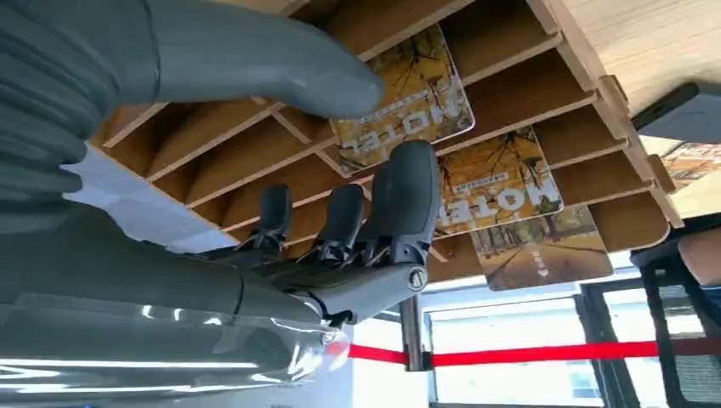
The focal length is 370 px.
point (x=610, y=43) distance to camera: 230mm.
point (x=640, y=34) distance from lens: 224mm.
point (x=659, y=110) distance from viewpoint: 281mm.
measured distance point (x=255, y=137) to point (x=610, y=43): 231mm.
